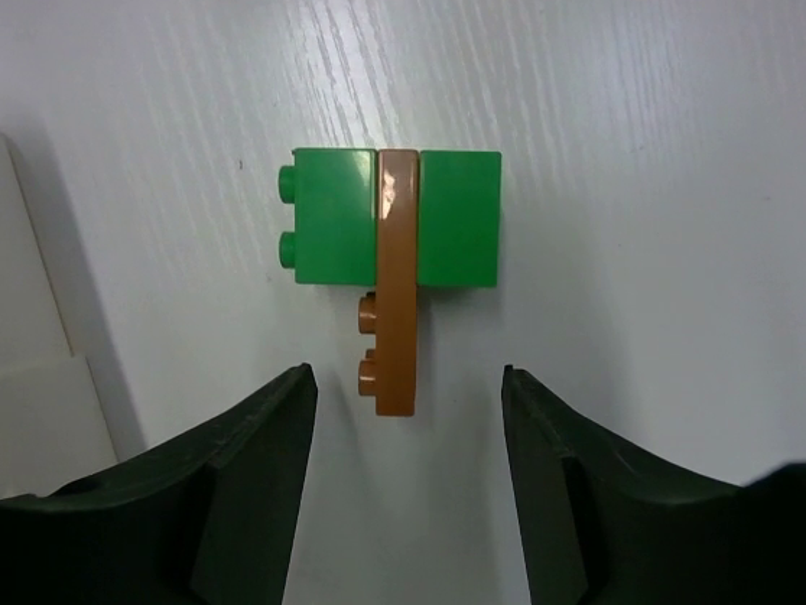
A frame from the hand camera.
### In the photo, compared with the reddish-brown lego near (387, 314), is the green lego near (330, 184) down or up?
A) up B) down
A)

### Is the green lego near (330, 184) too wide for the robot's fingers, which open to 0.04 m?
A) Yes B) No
B)

